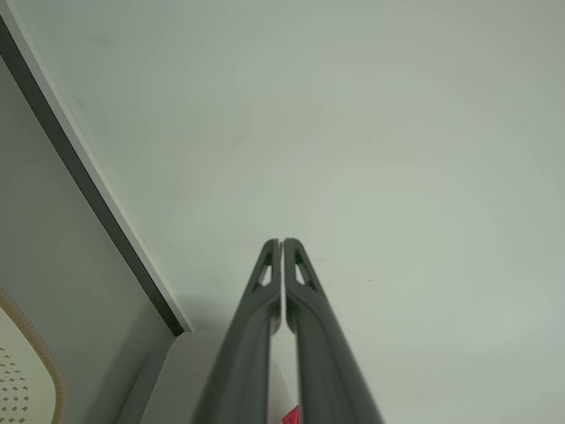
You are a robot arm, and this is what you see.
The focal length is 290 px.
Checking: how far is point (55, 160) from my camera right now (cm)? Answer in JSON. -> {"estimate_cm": 56.2}
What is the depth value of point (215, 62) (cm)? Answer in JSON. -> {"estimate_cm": 48.4}
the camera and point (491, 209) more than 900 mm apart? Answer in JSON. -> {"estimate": false}
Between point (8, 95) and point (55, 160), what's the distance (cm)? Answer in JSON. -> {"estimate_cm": 13.2}
